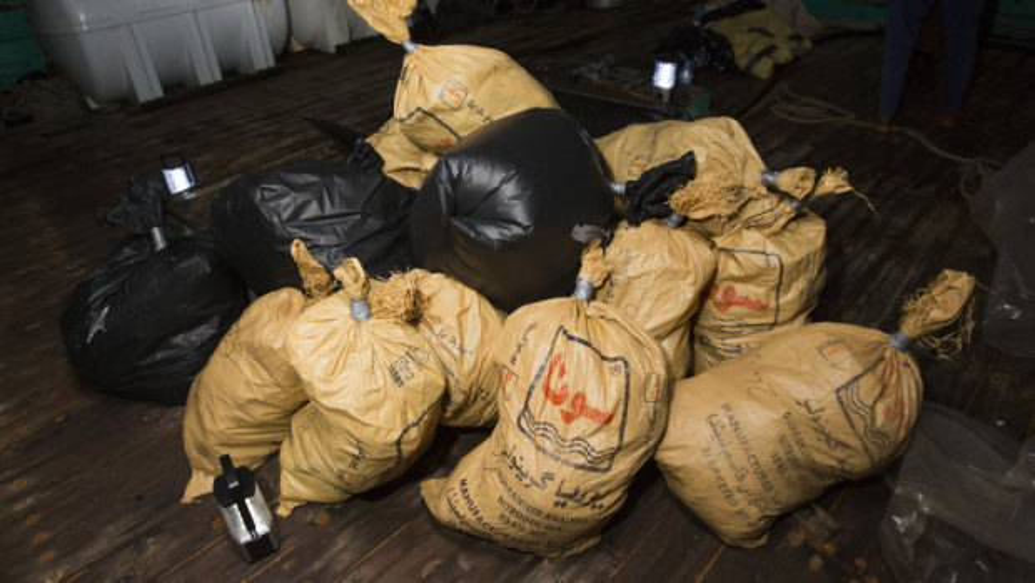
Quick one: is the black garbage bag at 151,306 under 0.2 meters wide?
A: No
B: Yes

A

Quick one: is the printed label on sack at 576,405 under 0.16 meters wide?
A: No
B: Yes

A

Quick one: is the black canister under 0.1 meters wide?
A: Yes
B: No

A

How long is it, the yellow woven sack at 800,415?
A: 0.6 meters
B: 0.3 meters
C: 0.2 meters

A

